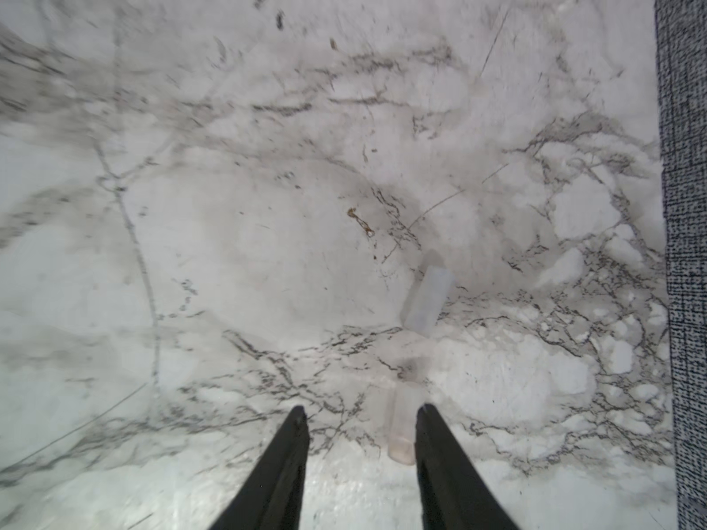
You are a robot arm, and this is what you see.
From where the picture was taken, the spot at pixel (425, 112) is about 172 mm away.
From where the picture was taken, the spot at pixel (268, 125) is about 154 mm away.
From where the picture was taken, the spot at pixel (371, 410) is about 161 mm away.
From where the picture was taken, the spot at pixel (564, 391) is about 187 mm away.
